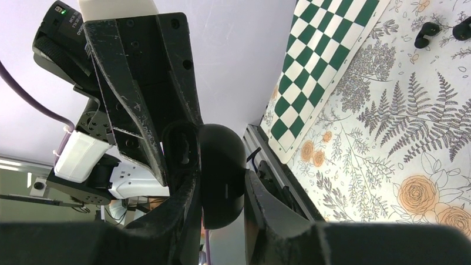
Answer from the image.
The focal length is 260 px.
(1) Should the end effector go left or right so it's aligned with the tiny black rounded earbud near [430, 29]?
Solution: right
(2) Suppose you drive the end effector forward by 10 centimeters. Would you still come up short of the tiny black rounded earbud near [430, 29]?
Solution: Yes
